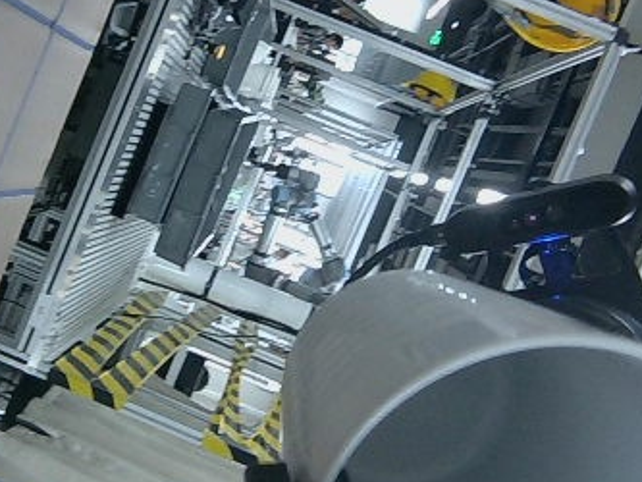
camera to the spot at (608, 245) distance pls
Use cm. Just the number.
44.5
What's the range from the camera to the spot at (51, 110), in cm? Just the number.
149.6
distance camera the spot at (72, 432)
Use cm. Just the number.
212.7
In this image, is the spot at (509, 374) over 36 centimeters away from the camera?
Nope.
